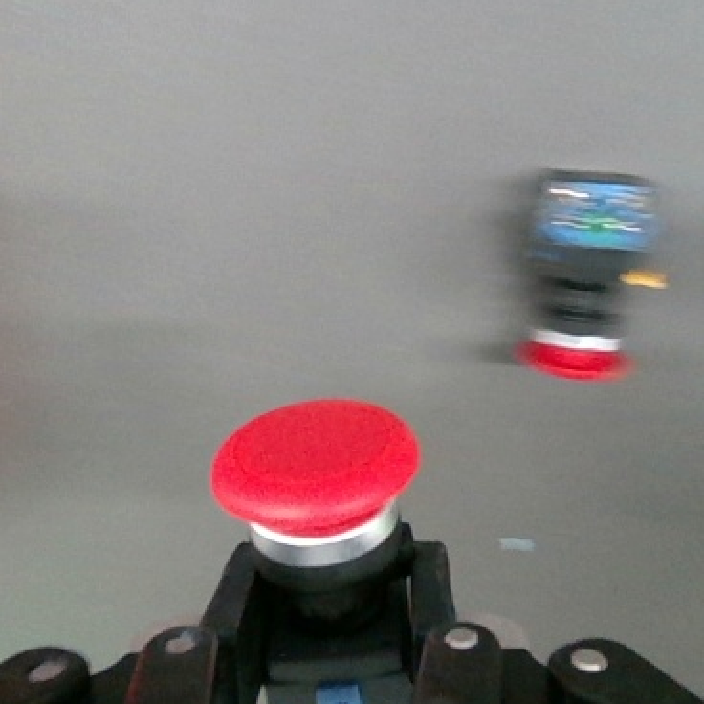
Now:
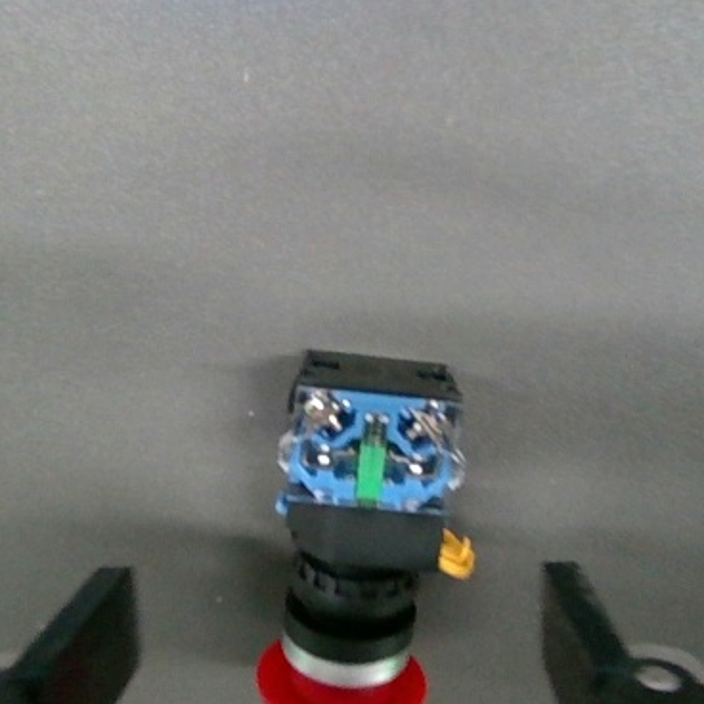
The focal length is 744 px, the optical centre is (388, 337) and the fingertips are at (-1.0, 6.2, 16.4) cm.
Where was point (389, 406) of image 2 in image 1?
[610, 190]
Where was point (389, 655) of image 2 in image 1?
[611, 334]
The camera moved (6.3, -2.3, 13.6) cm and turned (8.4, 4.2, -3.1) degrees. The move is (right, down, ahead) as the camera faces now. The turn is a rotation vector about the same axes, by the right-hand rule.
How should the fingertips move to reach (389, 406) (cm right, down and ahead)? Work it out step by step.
In image 1: (610, 190)
Lens distortion: small
Without the rotation = (610, 190) rotated by (-8.4, -4.2, 3.1) degrees = (553, 313)
Disparity in x = 553 − 389 = 164 px
Pixels from centre = 553 − 388 = 165 px
Depth = (focal length × move right − pixels from centre × move ahead) ÷ disparity = (744 × 6.3 − 165 × 13.6) ÷ 164 = (4687.2 − 2244) ÷ 164 = 2443.2 ÷ 164 = 14.9 cm
Right of the camera = (x − centre x) × depth ÷ focal length = (389 − 388) × 14.9 ÷ 744 = 0.0 cm
Down from the camera = (y − centre y) × depth ÷ focal length = (406 − 337) × 14.9 ÷ 744 = 1.4 cm
From the fingertips = (right, down, depth) − fingertips = (0.0, 1.4, 14.9) − (-1.0, 6.2, 16.4) = (1.0, -4.8, -1.5) cm
If I closed now, would that point be between the fingertips? no
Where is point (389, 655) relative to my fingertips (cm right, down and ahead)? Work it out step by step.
In image 1: (611, 334)
Lens distortion: small
Without the rotation = (611, 334) rotated by (-8.4, -4.2, 3.1) degrees = (552, 453)
Disparity in y = 453 − 655 = -202 px
Pixels from centre = 453 − 337 = 116 px
Depth = (focal length × move down − pixels from centre × move ahead) ÷ disparity = (744 × (-2.3) − 116 × 13.6) ÷ (-202) = (-1711.2 − 1577.6) ÷ (-202) = -3288.8 ÷ (-202) = 16.3 cm
Right of the camera = (x − centre x) × depth ÷ focal length = (389 − 388) × 16.3 ÷ 744 = 0.0 cm
Down from the camera = (y − centre y) × depth ÷ focal length = (655 − 337) × 16.3 ÷ 744 = 7.0 cm
From the fingertips = (right, down, depth) − fingertips = (0.0, 7.0, 16.3) − (-1.0, 6.2, 16.4) = (1.0, 0.8, -0.1) cm
If I closed now, would that point be between the fingertips? yes
